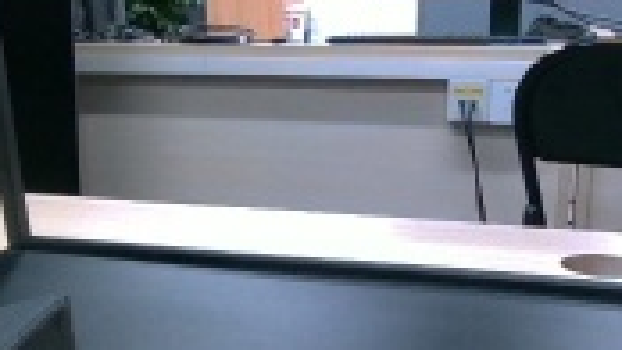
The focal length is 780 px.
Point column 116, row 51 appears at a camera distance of 185 centimetres.
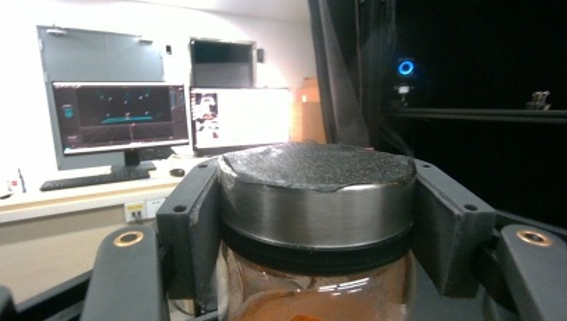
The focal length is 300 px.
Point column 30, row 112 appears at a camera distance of 310 centimetres.
